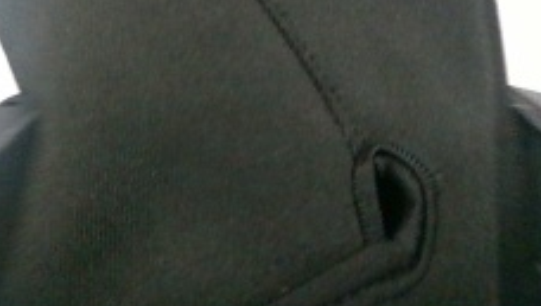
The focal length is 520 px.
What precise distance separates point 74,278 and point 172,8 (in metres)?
0.041

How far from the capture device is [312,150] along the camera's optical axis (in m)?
0.074

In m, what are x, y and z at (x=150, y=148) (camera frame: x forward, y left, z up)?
(0.072, 0.017, 0.001)

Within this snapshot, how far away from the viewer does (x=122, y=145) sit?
0.071 meters

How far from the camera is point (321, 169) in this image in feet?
0.241

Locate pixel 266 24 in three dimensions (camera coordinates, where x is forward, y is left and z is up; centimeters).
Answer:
(7.7, 0.1, 1.9)

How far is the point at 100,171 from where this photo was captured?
7.0cm

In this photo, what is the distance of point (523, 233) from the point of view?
88mm

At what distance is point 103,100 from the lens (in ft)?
0.237

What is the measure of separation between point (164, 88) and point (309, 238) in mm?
29

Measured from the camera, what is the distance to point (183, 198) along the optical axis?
0.232 feet

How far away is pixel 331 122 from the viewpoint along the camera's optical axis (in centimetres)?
7.5

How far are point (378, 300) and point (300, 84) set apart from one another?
32 mm

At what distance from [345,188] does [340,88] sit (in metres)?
0.015

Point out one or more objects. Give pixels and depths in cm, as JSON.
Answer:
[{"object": "black glove", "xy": [221, 138], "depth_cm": 7.3}]
